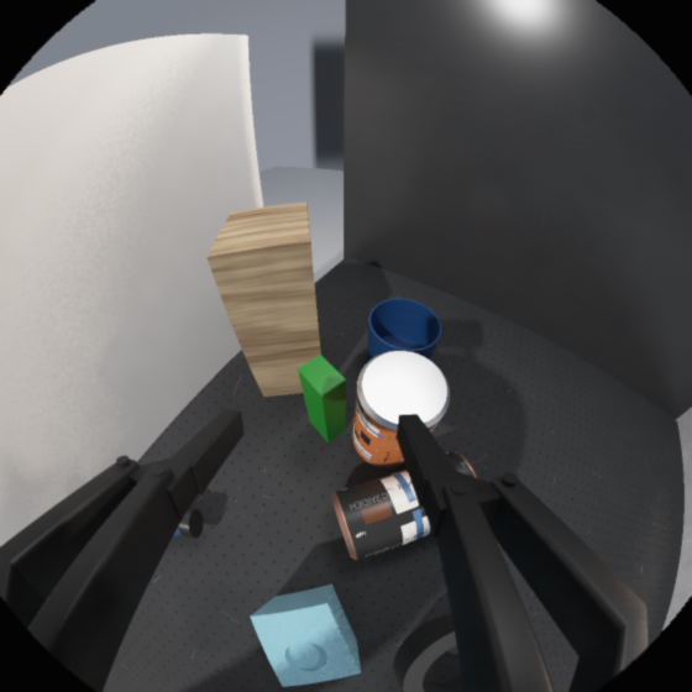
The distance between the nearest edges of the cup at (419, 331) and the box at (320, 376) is 78 mm.
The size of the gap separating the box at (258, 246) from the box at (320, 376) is 27 mm.
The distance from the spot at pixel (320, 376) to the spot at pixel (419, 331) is 195 mm.
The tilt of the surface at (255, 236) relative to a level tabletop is 0 degrees.
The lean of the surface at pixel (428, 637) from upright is 0 degrees.
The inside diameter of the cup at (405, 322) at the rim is 83 mm.
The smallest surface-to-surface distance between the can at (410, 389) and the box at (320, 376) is 9 mm.
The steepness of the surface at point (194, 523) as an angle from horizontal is 88 degrees.
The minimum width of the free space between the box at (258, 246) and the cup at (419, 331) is 59 mm.
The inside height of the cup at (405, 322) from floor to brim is 64 mm.
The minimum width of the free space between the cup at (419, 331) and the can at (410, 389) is 36 mm.
